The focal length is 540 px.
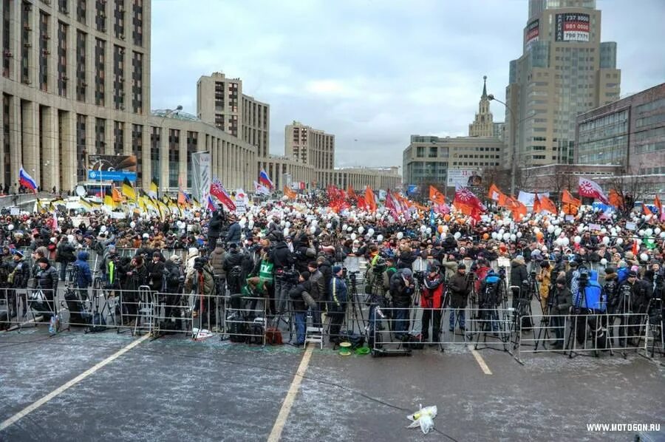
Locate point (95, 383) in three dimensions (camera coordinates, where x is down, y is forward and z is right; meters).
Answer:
(2.54, 8.41, -3.69)

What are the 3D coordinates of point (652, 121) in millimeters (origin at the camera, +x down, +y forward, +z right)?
(-14463, 78500, 46506)

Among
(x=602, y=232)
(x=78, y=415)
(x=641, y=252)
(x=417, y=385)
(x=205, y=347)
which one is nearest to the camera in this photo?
(x=78, y=415)

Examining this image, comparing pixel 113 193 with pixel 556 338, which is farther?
pixel 113 193

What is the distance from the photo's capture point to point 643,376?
9.20 m

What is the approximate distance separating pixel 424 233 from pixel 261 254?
44.3 ft

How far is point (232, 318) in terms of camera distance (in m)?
11.5

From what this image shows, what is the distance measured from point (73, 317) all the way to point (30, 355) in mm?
2370

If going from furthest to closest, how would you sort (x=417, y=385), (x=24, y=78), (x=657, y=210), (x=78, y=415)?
1. (x=24, y=78)
2. (x=657, y=210)
3. (x=417, y=385)
4. (x=78, y=415)

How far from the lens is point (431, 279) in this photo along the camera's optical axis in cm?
1123

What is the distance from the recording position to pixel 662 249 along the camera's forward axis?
1752 cm

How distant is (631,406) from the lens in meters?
7.80

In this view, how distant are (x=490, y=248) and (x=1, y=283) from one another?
1414 centimetres

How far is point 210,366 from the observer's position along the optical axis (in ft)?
30.8

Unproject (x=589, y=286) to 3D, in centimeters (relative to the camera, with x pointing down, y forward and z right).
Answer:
(126, 1042, 496)

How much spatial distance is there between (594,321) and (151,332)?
8979mm

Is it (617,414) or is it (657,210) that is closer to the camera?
(617,414)

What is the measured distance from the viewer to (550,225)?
25.6 m

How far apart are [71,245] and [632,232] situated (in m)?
23.1

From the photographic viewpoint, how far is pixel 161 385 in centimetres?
840

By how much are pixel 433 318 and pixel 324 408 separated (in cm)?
396

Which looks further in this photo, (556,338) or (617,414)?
(556,338)

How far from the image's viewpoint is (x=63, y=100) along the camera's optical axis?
71.6m
